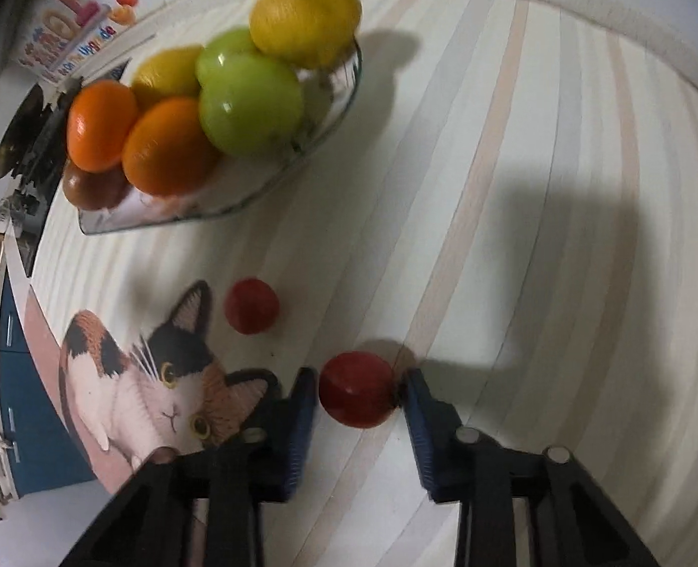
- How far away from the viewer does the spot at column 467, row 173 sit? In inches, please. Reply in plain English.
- That's 5.3 inches.
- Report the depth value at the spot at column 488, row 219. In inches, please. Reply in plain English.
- 5.1 inches or so.
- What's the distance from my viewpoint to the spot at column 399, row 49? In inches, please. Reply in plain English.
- Approximately 6.4 inches.
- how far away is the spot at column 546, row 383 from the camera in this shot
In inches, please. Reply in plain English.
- I'd say 4.3 inches.
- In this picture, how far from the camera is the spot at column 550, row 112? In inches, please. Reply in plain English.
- Somewhere near 5.0 inches.
